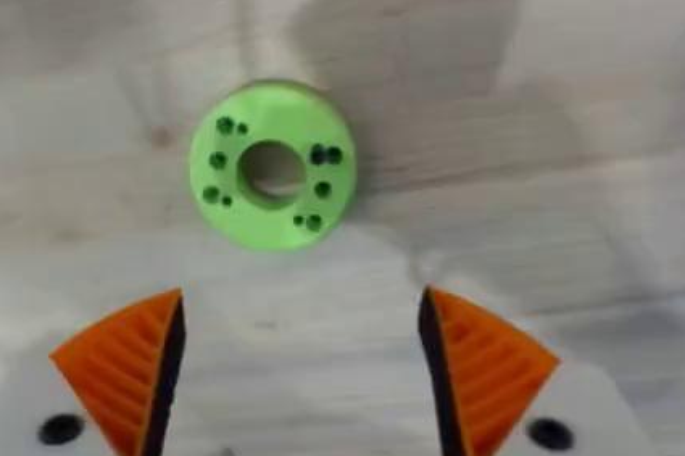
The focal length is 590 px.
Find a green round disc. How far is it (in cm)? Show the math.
Location: (274, 111)
Edge pixels: (189, 165), (355, 165)
Apparent size = 355 - 189 = 166 px
Physical size ≈ 8.7 cm
Distance from the camera = focal length * physical size / apparent size = 590 * 8.7 / 166 = 30.9 cm
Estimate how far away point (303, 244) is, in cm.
32.2
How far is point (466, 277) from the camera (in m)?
0.34
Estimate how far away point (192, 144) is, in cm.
30.6
